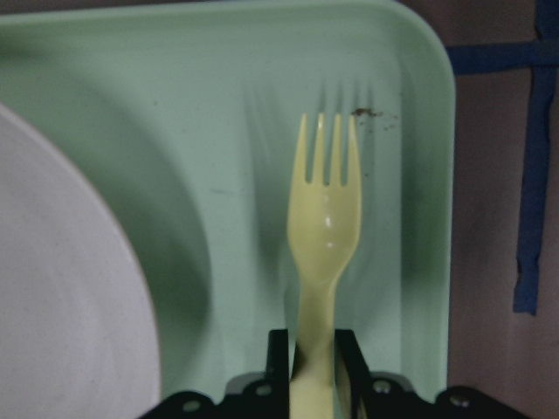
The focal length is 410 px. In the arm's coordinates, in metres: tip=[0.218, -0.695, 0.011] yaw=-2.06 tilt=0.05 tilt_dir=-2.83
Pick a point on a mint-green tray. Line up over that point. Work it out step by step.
Mint-green tray: pixel (175, 104)
Spot straight below the gripper: (311, 356)
Gap right in the picture ≈ -0.049 m
Gap up in the picture ≈ 0.099 m
Picture right, in the arm's axes = (cos(yaw), sin(yaw)) = (cos(-2.06), sin(-2.06)) = (-0.470, -0.883)
Picture up, in the arm's axes = (-sin(yaw), cos(yaw)) = (0.883, -0.470)
Move = gap right × picture right + gap up × picture up = -0.049 × (-0.470, -0.883) + 0.099 × (0.883, -0.470) = (0.110, -0.003) m
New position = tip + move = (0.218, -0.695) + (0.110, -0.003) = (0.328, -0.698) m
Length of the move = √(0.110² + (-0.003)²) = 0.110 m
Lined up before the move (within 0.02 m)? 0.110 ≥ 0.02, so no
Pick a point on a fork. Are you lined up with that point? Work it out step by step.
Fork: pixel (325, 205)
Spot straight below the gripper: (311, 356)
Gap right in the picture ≈ 0.005 m
Gap up in the picture ≈ 0.061 m
Picture right, in the arm's axes = (cos(yaw), sin(yaw)) = (cos(-2.06), sin(-2.06)) = (-0.470, -0.883)
Picture up, in the arm's axes = (-sin(yaw), cos(yaw)) = (0.883, -0.470)
Move = gap right × picture right + gap up × picture up = 0.005 × (-0.470, -0.883) + 0.061 × (0.883, -0.470) = (0.052, -0.033) m
New position = tip + move = (0.218, -0.695) + (0.052, -0.033) = (0.270, -0.728) m
Length of the move = √(0.052² + (-0.033)²) = 0.062 m
Lined up (within 0.02 m)? 0.062 ≥ 0.02, so no
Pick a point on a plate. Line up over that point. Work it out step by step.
Plate: pixel (80, 357)
Spot straight below the gripper: (311, 356)
Gap right in the picture ≈ -0.093 m
Gap up in the picture ≈ 0.000 m
Picture right, in the arm's axes = (cos(yaw), sin(yaw)) = (cos(-2.06), sin(-2.06)) = (-0.470, -0.883)
Picture up, in the arm's axes = (-sin(yaw), cos(yaw)) = (0.883, -0.470)
Move = gap right × picture right + gap up × picture up = -0.093 × (-0.470, -0.883) + 0.000 × (0.883, -0.470) = (0.044, 0.082) m
New position = tip + move = (0.218, -0.695) + (0.044, 0.082) = (0.262, -0.613) m
Length of the move = √(0.044² + 0.082²) = 0.093 m
Lined up before the move (within 0.02 m)? 0.093 ≥ 0.02, so no
